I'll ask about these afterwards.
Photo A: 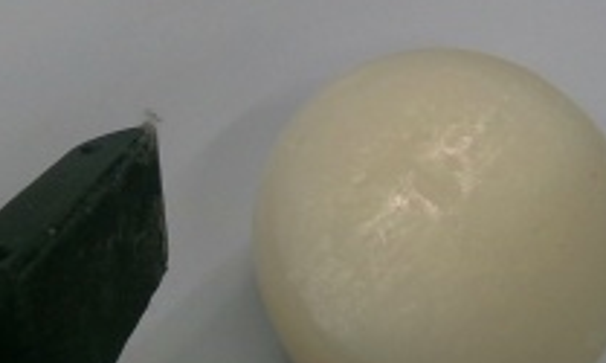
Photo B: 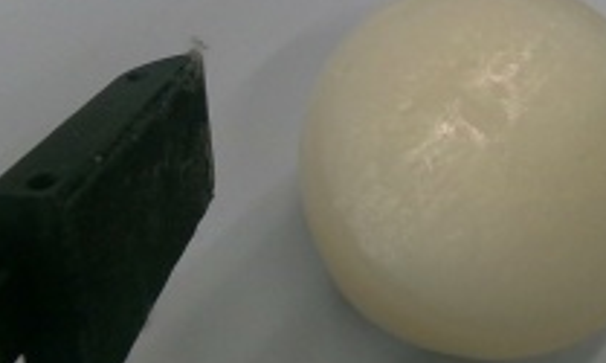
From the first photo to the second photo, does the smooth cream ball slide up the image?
yes

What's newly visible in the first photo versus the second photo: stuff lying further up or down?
up

